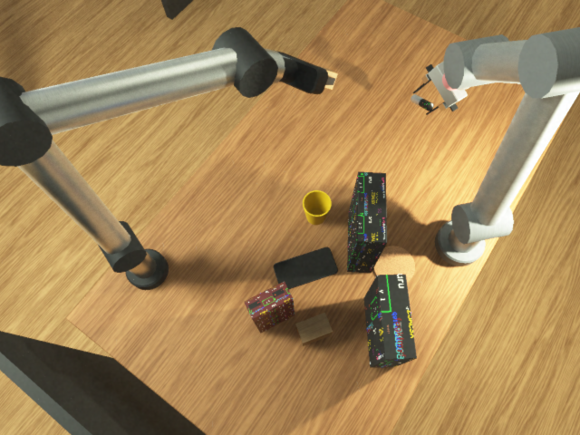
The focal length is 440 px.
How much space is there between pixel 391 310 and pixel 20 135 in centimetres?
64.5

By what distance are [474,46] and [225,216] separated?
67.3 centimetres

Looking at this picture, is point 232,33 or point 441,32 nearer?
point 232,33

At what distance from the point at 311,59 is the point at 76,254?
4.612 feet

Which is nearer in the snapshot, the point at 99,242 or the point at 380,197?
the point at 99,242

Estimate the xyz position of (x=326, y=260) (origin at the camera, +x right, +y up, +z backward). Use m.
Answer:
(0.090, -0.105, -1.057)

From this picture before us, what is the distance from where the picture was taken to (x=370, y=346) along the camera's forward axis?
0.95 metres

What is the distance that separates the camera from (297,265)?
3.458ft

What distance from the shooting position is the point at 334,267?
41.32 inches

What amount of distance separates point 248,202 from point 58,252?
1314mm

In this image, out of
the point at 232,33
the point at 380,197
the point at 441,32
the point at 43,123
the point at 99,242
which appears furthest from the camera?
the point at 441,32

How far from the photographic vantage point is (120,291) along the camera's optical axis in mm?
1051

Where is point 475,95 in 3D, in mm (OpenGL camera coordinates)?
(531, 348, -1245)

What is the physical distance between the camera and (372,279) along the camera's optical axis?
104.4 centimetres

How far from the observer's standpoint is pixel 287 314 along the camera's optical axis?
37.77 inches

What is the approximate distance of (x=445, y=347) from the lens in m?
1.80

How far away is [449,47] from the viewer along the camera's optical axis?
82.4 cm
